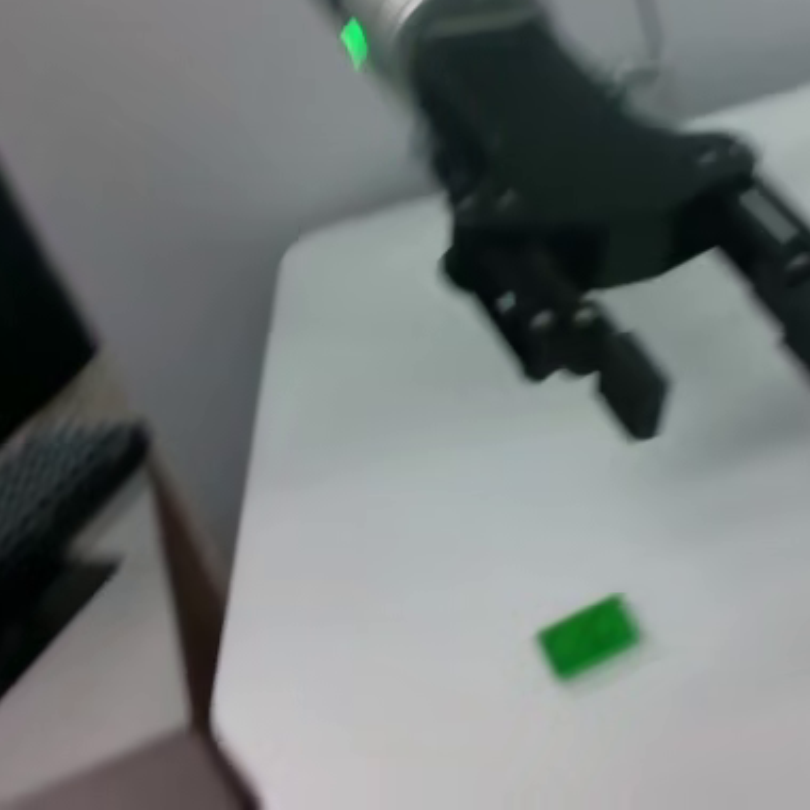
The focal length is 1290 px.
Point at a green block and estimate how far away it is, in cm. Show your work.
Position in the image: (585, 636)
Edge pixels: (544, 660), (634, 615)
Size in the image = √((634 − 544)² + (660 − 615)²) = 101 px
True size ≈ 3.2 cm
Distance = focal length × true size / size in the image = 1290 × 3.2 / 101 = 40.9 cm
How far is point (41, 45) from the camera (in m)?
0.721
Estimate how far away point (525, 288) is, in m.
0.370
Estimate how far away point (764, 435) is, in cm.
48.5
